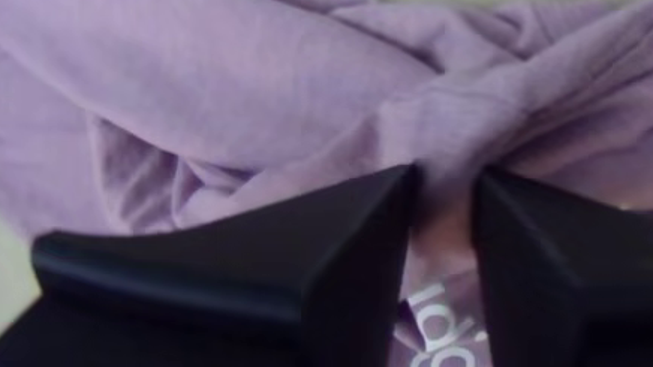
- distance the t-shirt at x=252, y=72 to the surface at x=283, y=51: 0.012 m
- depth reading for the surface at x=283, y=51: 0.143 m
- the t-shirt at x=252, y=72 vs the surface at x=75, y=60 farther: the surface at x=75, y=60
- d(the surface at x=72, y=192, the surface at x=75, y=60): 0.069 m
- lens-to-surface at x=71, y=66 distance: 0.198 m
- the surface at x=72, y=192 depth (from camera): 0.234 m
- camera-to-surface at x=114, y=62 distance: 0.181 m
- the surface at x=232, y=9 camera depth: 0.151 m
